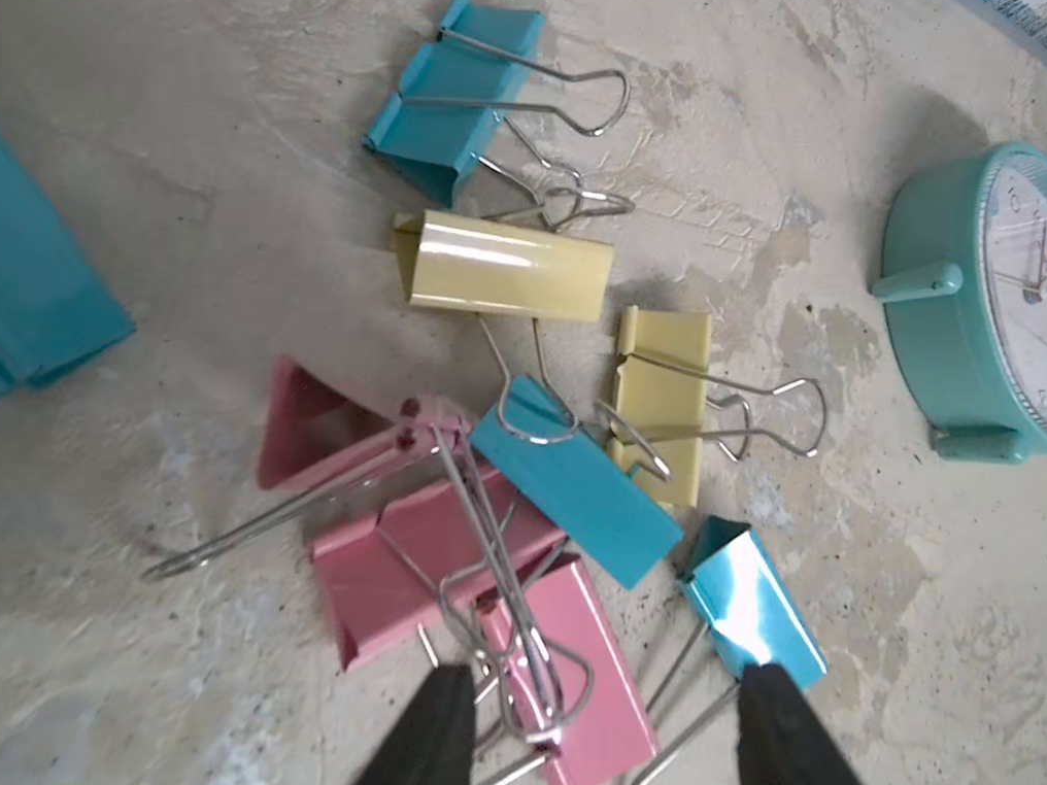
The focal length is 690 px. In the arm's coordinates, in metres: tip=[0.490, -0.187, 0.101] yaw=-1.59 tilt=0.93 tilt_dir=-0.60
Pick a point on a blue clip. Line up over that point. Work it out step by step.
Blue clip: pixel (738, 595)
Going straight down, the gripper lands at: (461, 642)
Error right in the image ≈ 0.088 m
Error up in the image ≈ 0.001 m
Image right, in the arm's axes = (cos(yaw), sin(yaw)) = (cos(-1.59), sin(-1.59)) = (-0.019, -1.000)
Image up, in the arm's axes = (-sin(yaw), cos(yaw)) = (1.000, -0.019)
Move = error right × image right + error up × image up = 0.088 × (-0.019, -1.000) + 0.001 × (1.000, -0.019) = (-0.001, -0.088) m
New position = tip + move = (0.490, -0.187) + (-0.001, -0.088) = (0.489, -0.275) m
Distance to move = √((-0.001)² + (-0.088)²) = 0.088 m
Lined up to begin with (within 0.02 m)? 0.088 ≥ 0.02, so no
